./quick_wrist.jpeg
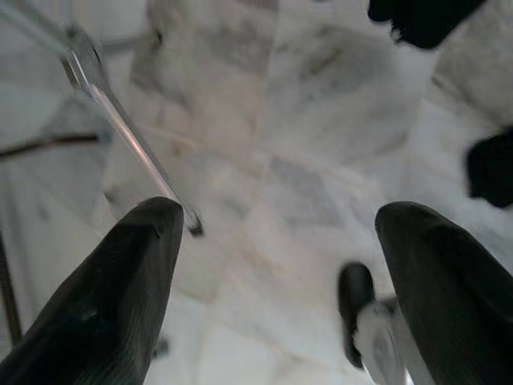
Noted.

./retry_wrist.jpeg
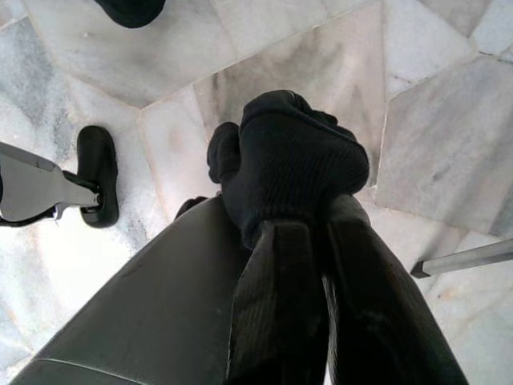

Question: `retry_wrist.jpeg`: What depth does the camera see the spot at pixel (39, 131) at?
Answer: Measured from the camera, the spot at pixel (39, 131) is 0.597 meters away.

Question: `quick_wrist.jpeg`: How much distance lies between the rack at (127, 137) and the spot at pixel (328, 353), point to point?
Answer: The spot at pixel (328, 353) lies at a distance from the rack at (127, 137) of about 0.520 meters.

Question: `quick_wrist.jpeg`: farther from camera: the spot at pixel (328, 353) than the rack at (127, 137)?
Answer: Yes.

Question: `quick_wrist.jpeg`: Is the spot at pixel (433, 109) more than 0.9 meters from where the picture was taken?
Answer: No.

